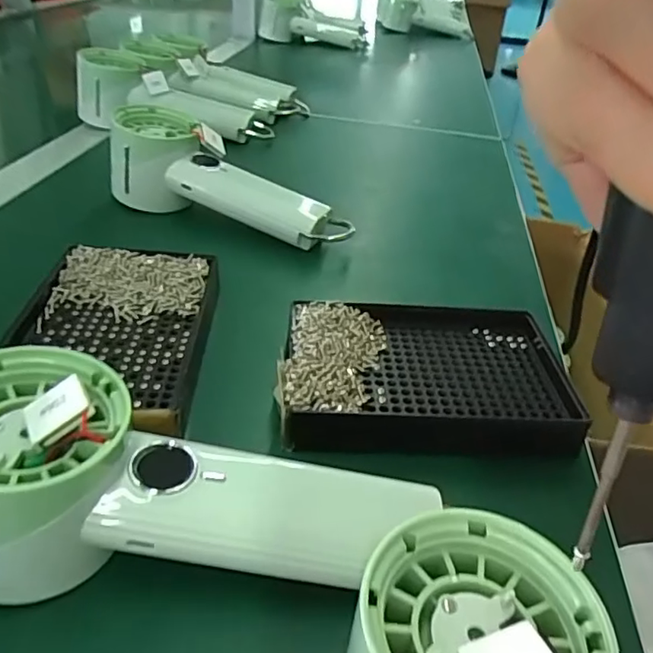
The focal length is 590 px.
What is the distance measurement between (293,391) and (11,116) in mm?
1184

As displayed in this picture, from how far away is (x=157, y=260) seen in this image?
34.8 cm

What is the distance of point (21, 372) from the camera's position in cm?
20.9

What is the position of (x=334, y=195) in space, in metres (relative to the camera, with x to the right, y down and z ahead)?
(0.007, -0.120, 0.541)

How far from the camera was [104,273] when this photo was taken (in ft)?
1.103

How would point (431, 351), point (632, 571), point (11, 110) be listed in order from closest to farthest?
1. point (431, 351)
2. point (632, 571)
3. point (11, 110)

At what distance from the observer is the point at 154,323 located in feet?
1.025

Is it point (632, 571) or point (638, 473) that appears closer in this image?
point (632, 571)

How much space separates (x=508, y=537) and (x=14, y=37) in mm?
1196

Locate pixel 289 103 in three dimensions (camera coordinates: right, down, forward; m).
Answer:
(-0.041, -0.250, 0.660)

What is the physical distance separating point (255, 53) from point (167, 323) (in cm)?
77.9

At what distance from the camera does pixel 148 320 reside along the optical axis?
1.031 ft

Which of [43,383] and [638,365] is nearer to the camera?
[638,365]

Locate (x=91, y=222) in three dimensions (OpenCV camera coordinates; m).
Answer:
(-0.177, -0.078, 0.444)

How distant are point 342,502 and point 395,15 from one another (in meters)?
1.209

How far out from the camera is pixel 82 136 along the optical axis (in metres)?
0.571

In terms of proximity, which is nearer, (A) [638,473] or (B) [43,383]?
(B) [43,383]

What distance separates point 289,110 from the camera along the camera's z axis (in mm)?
653

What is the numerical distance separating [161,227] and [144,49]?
30.0 cm

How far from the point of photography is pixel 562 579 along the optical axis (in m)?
0.162

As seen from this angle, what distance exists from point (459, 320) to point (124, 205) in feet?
0.888

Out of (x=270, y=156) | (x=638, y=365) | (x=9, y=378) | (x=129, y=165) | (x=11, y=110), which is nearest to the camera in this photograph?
(x=638, y=365)

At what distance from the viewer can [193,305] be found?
32.6 cm
